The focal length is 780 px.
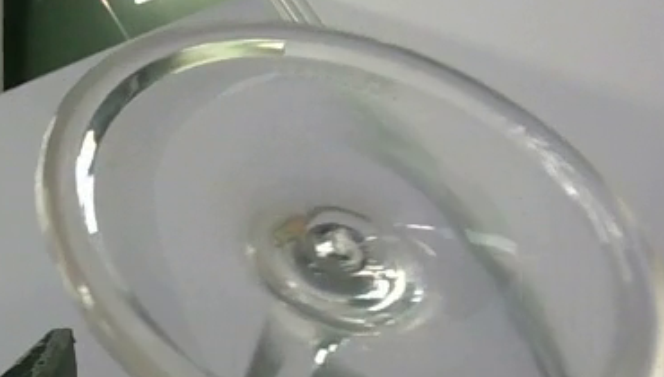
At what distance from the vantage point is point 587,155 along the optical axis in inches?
33.19

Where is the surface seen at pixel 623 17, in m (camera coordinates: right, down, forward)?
(0.250, -0.149, 0.756)

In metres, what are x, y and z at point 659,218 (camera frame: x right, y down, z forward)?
(0.308, 0.031, 0.813)

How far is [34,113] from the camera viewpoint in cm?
89.7

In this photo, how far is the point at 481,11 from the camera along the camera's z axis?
34.22 inches

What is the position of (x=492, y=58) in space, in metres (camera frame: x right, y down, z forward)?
(0.164, -0.136, 0.884)

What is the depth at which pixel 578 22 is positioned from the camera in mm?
789

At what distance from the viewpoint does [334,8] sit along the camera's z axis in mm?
1043

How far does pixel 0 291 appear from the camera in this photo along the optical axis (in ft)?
2.64

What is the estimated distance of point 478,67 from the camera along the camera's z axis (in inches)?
35.74

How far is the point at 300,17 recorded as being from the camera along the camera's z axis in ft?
3.48

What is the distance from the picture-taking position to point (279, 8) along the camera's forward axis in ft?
3.49
